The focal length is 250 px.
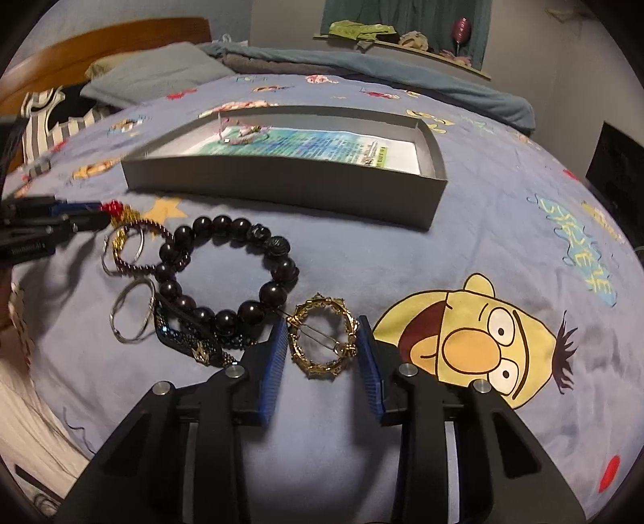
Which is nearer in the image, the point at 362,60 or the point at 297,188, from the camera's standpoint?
the point at 297,188

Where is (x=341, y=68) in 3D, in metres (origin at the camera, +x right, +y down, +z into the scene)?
(0.107, -0.915, 0.886)

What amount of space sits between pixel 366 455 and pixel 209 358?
0.091 m

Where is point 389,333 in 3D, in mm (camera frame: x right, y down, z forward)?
(35, 34, 116)

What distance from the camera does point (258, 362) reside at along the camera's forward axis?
8.2 cm

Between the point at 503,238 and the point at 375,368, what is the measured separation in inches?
5.99

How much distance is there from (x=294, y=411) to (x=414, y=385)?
0.062m

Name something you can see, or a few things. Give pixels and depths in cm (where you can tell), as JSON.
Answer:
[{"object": "dark sequinned clip", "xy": [181, 335], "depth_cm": 12.3}, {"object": "gold ring brooch", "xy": [322, 369]}, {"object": "large black bead bracelet", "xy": [274, 292]}]

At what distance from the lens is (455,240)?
139 mm

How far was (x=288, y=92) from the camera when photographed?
1.808 ft

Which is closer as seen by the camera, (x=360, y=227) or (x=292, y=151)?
(x=360, y=227)

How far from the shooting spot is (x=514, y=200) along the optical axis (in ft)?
0.674

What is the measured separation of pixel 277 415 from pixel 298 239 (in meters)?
0.097

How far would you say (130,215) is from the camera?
0.164m

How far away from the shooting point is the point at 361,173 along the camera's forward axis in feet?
0.434

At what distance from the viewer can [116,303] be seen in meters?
0.132

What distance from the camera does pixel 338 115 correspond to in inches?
10.76

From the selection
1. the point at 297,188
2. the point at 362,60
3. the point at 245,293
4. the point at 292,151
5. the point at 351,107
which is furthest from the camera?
the point at 362,60
